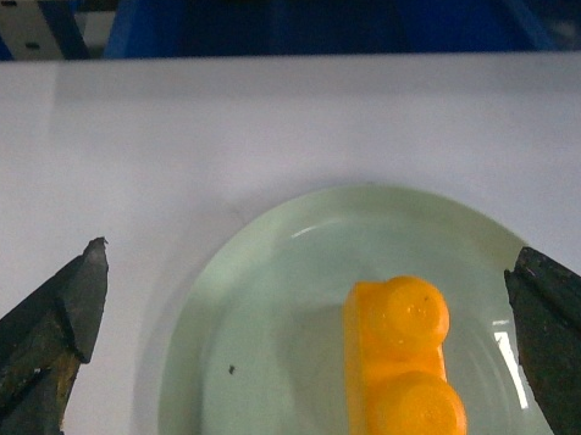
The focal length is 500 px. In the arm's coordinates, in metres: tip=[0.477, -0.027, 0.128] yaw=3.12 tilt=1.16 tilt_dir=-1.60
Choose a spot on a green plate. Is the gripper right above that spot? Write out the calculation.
Green plate: pixel (254, 358)
Going straight down, the gripper lands at: (289, 396)
Gap right in the image ≈ -0.014 m
Gap up in the image ≈ 0.016 m
Image right, in the arm's axes = (cos(yaw), sin(yaw)) = (cos(3.12), sin(3.12)) = (-1.000, 0.022)
Image up, in the arm's axes = (-sin(yaw), cos(yaw)) = (-0.022, -1.000)
Move = gap right × image right + gap up × image up = -0.014 × (-1.000, 0.022) + 0.016 × (-0.022, -1.000) = (0.014, -0.016) m
Goal = tip + move = (0.477, -0.027) + (0.014, -0.016) = (0.491, -0.043) m
Length of the move = √(0.014² + (-0.016)²) = 0.021 m
Lined up (within 0.02 m)? 0.021 ≥ 0.02, so no
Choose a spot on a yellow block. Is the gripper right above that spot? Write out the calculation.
Yellow block: pixel (403, 402)
Going straight down, the gripper lands at: (289, 396)
Gap right in the image ≈ 0.035 m
Gap up in the image ≈ -0.011 m
Image right, in the arm's axes = (cos(yaw), sin(yaw)) = (cos(3.12), sin(3.12)) = (-1.000, 0.022)
Image up, in the arm's axes = (-sin(yaw), cos(yaw)) = (-0.022, -1.000)
Move = gap right × image right + gap up × image up = 0.035 × (-1.000, 0.022) + (-0.011) × (-0.022, -1.000) = (-0.035, 0.012) m
Goal = tip + move = (0.477, -0.027) + (-0.035, 0.012) = (0.442, -0.015) m
Length of the move = √((-0.035)² + 0.012²) = 0.037 m
Lined up (within 0.02 m)? 0.037 ≥ 0.02, so no
